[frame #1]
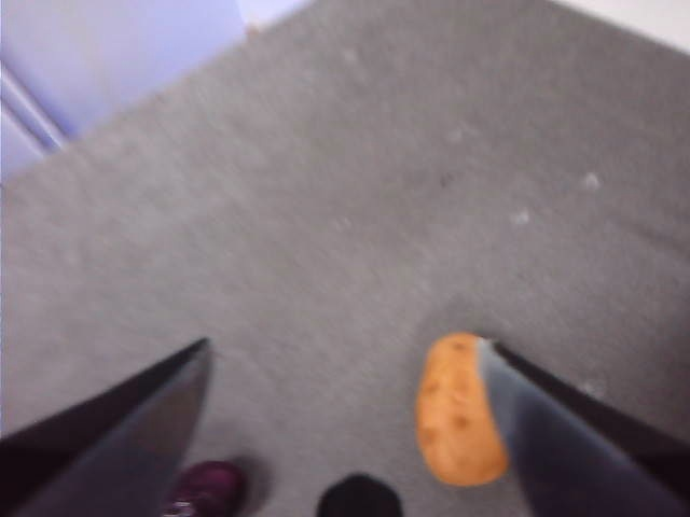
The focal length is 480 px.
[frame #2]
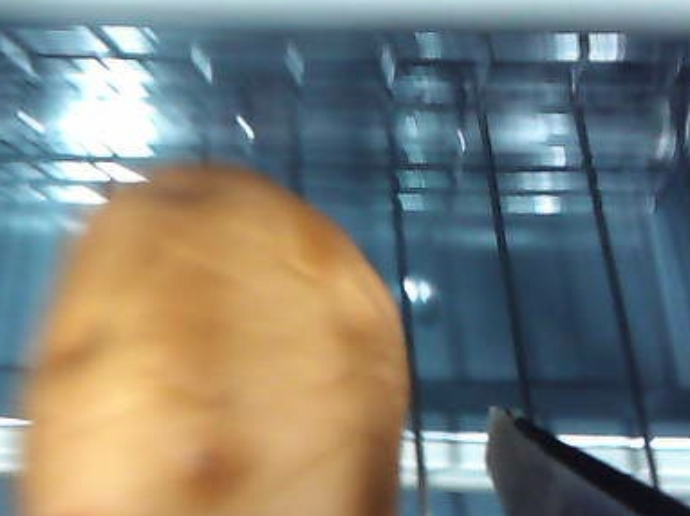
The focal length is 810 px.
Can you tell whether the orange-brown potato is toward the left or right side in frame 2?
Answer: left
